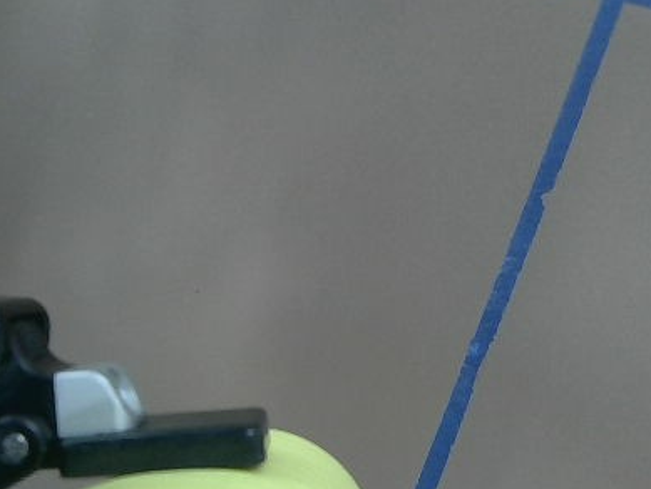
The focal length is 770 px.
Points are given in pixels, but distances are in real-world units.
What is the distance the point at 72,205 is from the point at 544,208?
10.48 inches

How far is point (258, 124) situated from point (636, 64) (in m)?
0.19

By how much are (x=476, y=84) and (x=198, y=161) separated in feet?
0.51

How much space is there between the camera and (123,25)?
1.478 feet

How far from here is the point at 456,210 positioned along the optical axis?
392 millimetres

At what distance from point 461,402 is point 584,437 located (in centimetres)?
5.9

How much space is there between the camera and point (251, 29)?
42.7cm

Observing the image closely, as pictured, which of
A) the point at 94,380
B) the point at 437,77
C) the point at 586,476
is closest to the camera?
the point at 94,380

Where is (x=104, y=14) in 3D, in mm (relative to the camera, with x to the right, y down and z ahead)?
(-130, -135, 454)

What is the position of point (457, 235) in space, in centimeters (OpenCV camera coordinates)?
(6.6, -0.4, 39.1)

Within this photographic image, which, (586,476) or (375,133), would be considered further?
(375,133)

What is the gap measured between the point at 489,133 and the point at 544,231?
0.06 metres

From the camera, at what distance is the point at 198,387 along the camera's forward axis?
0.42m

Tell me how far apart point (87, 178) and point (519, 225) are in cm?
24.6

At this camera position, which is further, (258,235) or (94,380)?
(258,235)

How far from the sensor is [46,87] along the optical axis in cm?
46.3

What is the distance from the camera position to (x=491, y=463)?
0.38m

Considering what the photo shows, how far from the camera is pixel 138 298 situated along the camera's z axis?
1.437ft

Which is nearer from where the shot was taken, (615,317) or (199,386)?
(615,317)

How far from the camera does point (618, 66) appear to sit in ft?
1.23

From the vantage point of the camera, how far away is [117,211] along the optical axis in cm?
44.5

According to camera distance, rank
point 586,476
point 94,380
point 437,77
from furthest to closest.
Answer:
point 437,77 > point 586,476 > point 94,380

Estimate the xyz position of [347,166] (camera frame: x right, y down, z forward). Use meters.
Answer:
(0.011, -0.041, 0.408)
